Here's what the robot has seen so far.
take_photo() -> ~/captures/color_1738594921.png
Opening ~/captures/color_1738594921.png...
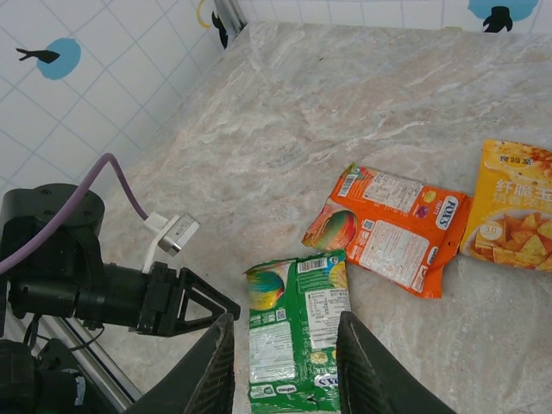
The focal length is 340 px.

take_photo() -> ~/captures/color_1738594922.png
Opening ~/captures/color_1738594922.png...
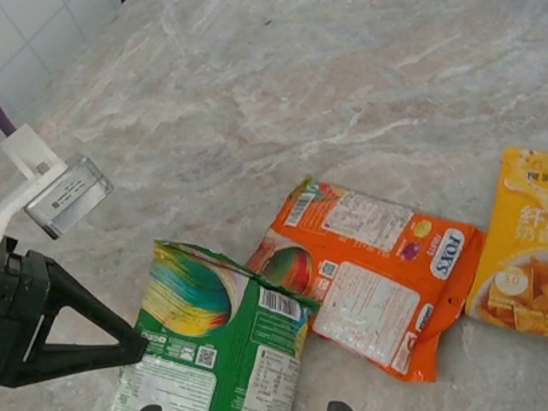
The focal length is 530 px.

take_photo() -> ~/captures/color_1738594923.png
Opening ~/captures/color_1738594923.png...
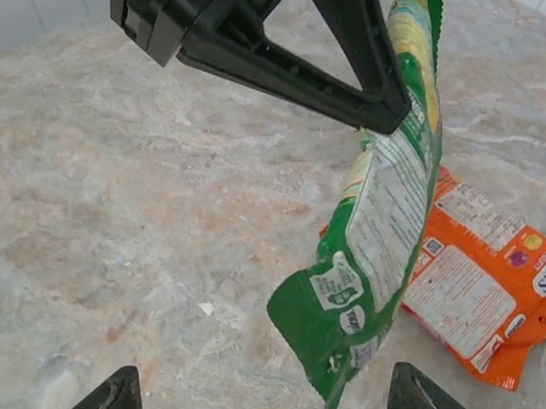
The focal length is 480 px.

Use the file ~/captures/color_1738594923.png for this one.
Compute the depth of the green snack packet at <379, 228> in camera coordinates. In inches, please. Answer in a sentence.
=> The photo places the green snack packet at <379, 228> at a depth of 6.3 in.
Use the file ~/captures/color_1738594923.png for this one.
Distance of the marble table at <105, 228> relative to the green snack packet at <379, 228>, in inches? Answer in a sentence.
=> The direct distance between the green snack packet at <379, 228> and the marble table at <105, 228> works out to 12.0 in.
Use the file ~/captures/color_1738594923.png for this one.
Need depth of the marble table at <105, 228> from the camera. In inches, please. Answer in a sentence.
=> The photo places the marble table at <105, 228> at a depth of 15.9 in.
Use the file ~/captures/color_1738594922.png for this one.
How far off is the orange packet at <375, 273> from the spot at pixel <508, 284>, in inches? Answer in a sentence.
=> The real-world distance between the spot at pixel <508, 284> and the orange packet at <375, 273> is approximately 3.5 in.
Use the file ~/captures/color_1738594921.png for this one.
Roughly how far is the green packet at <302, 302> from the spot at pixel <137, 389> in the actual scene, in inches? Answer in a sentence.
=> The distance separating the green packet at <302, 302> and the spot at pixel <137, 389> is roughly 9.9 in.
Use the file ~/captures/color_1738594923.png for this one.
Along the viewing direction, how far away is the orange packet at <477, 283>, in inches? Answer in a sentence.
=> The z-distance from the camera to the orange packet at <477, 283> is 13.5 in.
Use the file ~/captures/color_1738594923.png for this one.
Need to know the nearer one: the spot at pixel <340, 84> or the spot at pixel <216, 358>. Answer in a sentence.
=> Depth-wise, of the spot at pixel <340, 84> and the spot at pixel <216, 358>, the nearer is the spot at pixel <340, 84>.
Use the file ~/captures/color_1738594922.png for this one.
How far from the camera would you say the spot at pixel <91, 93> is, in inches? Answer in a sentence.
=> The spot at pixel <91, 93> appears at a camera distance of 26.3 in.
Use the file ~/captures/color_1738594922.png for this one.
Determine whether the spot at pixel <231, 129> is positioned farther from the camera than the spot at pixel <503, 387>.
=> yes
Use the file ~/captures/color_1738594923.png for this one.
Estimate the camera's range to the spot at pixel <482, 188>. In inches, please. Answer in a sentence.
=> The range from the camera to the spot at pixel <482, 188> is 16.9 in.
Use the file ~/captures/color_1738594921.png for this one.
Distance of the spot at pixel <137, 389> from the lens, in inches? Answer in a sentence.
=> Relative to the camera, the spot at pixel <137, 389> sits at a depth of 17.0 in.
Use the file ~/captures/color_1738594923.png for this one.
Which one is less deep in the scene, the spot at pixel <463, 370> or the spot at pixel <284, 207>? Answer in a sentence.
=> Weighing the spot at pixel <463, 370> against the spot at pixel <284, 207> for camera distance, the nearer is the spot at pixel <463, 370>.
